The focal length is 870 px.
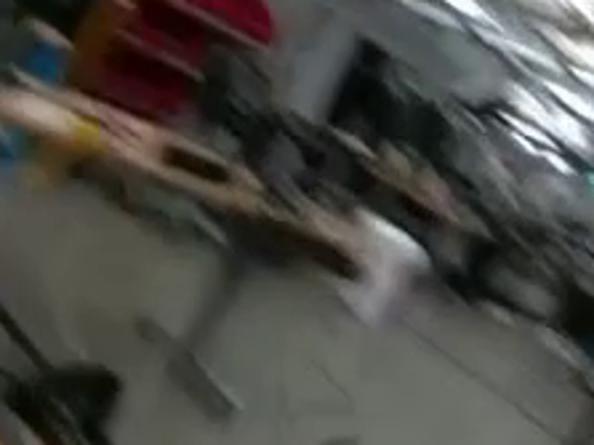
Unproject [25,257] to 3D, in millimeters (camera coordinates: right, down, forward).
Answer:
(-1016, 143, 3406)

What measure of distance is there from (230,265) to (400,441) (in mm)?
1006

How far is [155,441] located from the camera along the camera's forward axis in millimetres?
2515

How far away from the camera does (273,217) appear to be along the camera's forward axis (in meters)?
2.748

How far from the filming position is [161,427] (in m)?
2.622

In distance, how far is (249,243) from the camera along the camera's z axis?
3.097 m

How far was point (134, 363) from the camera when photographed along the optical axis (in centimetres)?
297.4

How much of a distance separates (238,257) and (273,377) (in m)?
0.596

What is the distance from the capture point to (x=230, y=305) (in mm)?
3178

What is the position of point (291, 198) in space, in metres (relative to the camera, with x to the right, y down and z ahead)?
(-0.010, -0.074, 2.985)

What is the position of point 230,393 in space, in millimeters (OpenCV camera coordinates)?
(-230, 607, 3048)

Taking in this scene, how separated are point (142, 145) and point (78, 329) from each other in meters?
0.842

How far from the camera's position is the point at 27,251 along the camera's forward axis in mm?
3481

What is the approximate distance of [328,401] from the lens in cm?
344.6

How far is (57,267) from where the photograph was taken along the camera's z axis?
11.424 ft
